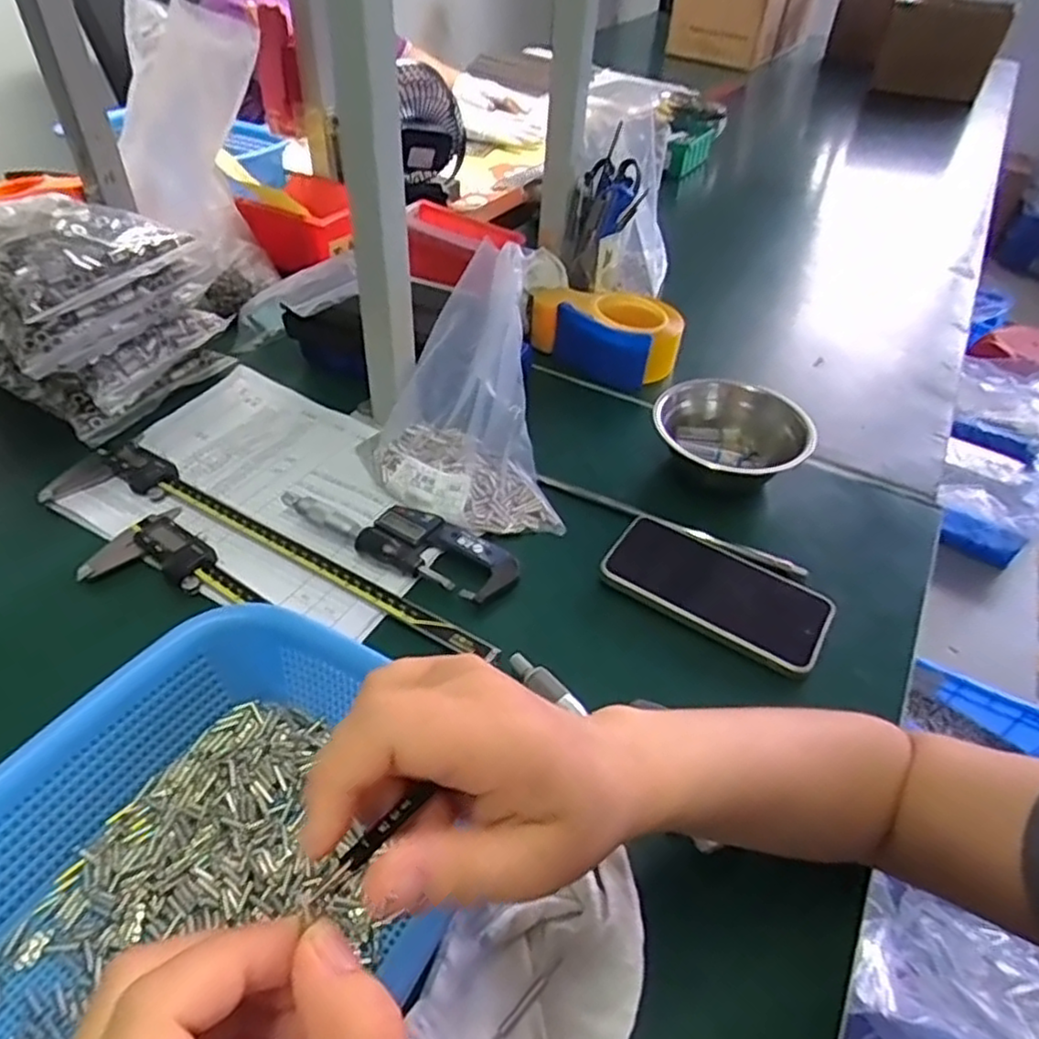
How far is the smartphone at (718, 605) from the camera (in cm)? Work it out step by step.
Opposite edges: (616, 541), (823, 645)
Real size across the view ≈ 16.8 cm
Apparent size = sqrt((823 - 616)^2 + (645 - 541)^2) = 232 px
Focal length ≈ 700 px
Distance = focal length * real size / apparent size = 700 * 16.8 / 232 = 50.7 cm
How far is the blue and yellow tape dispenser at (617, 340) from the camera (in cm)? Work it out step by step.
Opposite edges: (530, 317), (678, 355)
Real size across the view ≈ 16.3 cm
Apparent size = sqrt((678 - 530)^2 + (355 - 317)^2) = 153 px
Distance = focal length * real size / apparent size = 700 * 16.3 / 153 = 74.6 cm
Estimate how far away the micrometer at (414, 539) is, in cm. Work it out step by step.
Opposite edges: (284, 492), (504, 594)
Real size across the view ≈ 18.3 cm
Apparent size = sqrt((504 - 284)^2 + (594 - 492)^2) = 242 px
Distance = focal length * real size / apparent size = 700 * 18.3 / 242 = 52.9 cm
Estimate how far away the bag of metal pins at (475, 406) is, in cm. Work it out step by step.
Opposite edges: (480, 244), (526, 534)
Real size across the view ≈ 21.7 cm
Apparent size = sqrt((526 - 480)^2 + (534 - 244)^2) = 294 px
Distance = focal length * real size / apparent size = 700 * 21.7 / 294 = 51.7 cm
